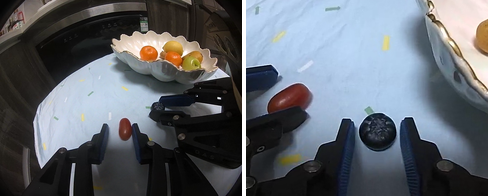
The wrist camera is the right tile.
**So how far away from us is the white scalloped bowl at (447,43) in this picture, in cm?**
7.1 cm.

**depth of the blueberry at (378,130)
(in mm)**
121 mm.

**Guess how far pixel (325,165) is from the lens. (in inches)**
3.4 in.

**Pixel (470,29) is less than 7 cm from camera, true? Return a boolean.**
False

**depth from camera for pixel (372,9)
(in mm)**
190 mm.

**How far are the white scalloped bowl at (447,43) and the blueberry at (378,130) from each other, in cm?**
6.6 cm.

